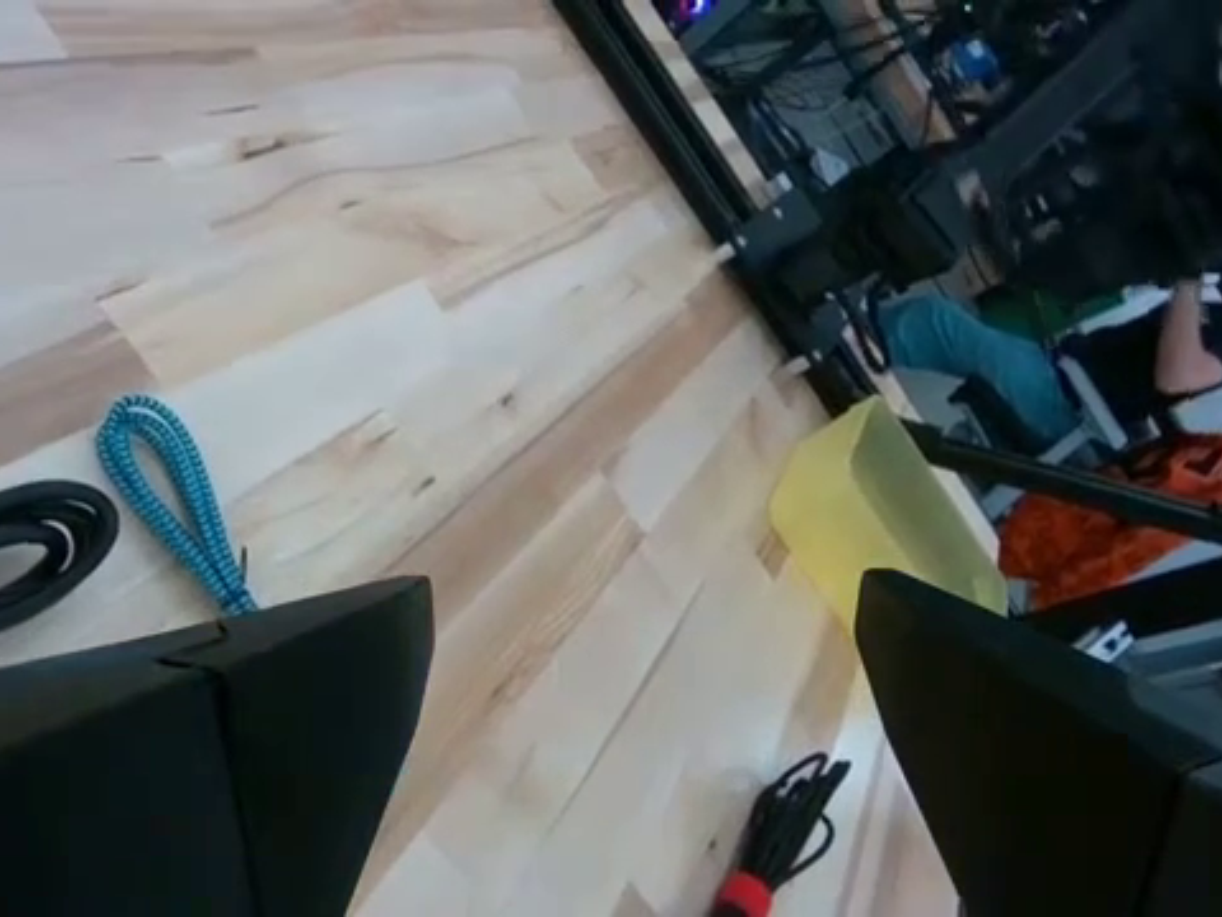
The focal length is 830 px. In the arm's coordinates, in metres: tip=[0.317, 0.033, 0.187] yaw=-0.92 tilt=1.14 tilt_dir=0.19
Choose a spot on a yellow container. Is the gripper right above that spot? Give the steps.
Yellow container: pixel (866, 518)
Spot straight below the gripper: (105, 824)
Error right in the image ≈ 0.362 m
Error up in the image ≈ 0.216 m
Image right, in the arm's axes = (cos(yaw), sin(yaw)) = (cos(-0.92), sin(-0.92)) = (0.606, -0.796)
Image up, in the arm's axes = (-sin(yaw), cos(yaw)) = (0.796, 0.606)
Move = error right × image right + error up × image up = 0.362 × (0.606, -0.796) + 0.216 × (0.796, 0.606) = (0.391, -0.157) m
Goal = tip + move = (0.317, 0.033) + (0.391, -0.157) = (0.708, -0.124) m
Length of the move = √(0.391² + (-0.157)²) = 0.421 m
Lined up (within 0.02 m)? 0.421 ≥ 0.02, so no
